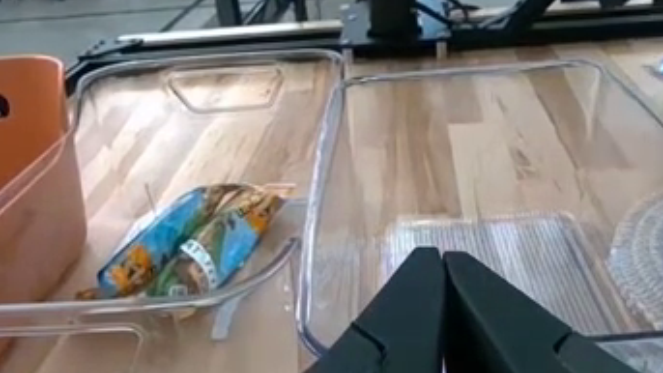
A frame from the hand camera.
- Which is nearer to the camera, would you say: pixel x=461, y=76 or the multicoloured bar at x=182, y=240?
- The multicoloured bar at x=182, y=240 is nearer the lens.
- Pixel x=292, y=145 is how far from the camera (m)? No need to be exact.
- Roughly 0.53 m.
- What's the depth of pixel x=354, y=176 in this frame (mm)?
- Depth: 472 mm.
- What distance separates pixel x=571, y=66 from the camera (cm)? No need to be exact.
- Roughly 61 cm from the viewpoint.
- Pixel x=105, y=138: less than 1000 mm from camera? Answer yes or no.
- Yes.
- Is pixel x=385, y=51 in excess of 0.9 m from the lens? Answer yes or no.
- No.
